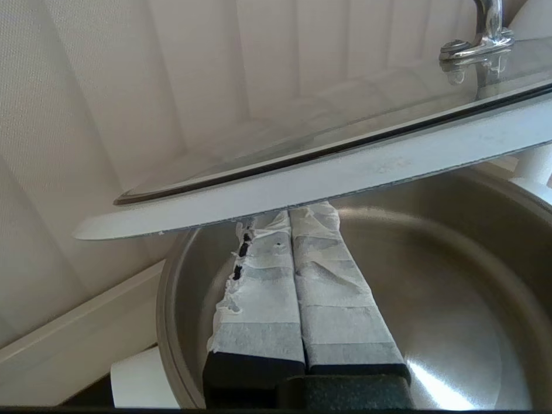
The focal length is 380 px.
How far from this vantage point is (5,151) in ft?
0.888

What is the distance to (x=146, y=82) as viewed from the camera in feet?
1.036

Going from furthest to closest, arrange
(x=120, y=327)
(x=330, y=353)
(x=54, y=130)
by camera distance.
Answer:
(x=120, y=327), (x=54, y=130), (x=330, y=353)

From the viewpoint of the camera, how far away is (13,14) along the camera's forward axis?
237 mm

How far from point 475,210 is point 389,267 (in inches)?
3.80

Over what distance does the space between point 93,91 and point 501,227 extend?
363 mm

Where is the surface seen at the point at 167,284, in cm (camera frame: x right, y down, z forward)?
(-8.2, 5.8, 28.1)

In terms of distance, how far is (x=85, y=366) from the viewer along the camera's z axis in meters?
0.350

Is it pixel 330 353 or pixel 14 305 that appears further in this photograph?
pixel 14 305

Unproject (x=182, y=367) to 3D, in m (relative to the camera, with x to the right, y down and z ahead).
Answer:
(-0.060, 0.103, 0.237)

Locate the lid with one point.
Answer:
(404, 159)

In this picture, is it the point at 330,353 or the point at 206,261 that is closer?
the point at 330,353

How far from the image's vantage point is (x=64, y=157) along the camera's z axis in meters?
0.301

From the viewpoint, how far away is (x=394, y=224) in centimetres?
40.9

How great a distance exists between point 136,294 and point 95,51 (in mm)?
241

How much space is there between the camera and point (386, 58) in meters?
0.491

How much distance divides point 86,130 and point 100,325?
20.2cm

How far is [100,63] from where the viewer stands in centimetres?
28.5
